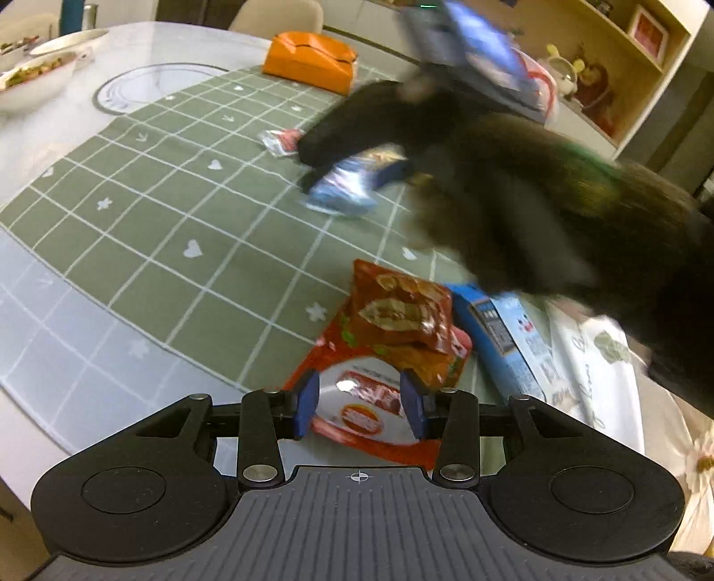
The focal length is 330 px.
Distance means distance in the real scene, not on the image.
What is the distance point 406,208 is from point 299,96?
0.268 m

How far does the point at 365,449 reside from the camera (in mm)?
167

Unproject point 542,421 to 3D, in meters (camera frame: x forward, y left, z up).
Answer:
(0.077, -0.051, -0.034)

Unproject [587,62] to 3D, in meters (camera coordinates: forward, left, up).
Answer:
(0.983, -1.075, 1.086)

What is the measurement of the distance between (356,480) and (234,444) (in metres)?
0.121

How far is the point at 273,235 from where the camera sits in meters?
0.250

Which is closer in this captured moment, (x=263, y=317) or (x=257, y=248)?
(x=263, y=317)

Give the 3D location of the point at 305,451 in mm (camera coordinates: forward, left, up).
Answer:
(167, 29, -85)

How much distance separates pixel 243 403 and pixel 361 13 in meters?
1.539

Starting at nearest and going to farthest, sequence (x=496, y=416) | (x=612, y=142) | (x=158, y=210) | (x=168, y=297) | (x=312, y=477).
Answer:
(x=312, y=477), (x=496, y=416), (x=168, y=297), (x=158, y=210), (x=612, y=142)

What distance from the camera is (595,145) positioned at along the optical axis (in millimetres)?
1068

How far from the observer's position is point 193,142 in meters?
0.287

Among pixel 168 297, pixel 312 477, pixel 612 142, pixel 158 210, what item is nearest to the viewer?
pixel 312 477

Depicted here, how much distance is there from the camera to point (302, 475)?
61 mm

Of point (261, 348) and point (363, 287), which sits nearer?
point (261, 348)

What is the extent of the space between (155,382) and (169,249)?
99 mm

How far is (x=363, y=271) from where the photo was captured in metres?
0.238

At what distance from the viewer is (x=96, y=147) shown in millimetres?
238

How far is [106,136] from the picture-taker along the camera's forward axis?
0.251 m

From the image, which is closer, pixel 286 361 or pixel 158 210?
pixel 286 361

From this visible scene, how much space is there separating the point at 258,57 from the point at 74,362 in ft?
2.096

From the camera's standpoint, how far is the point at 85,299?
0.536 feet

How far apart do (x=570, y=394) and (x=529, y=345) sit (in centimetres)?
8.2
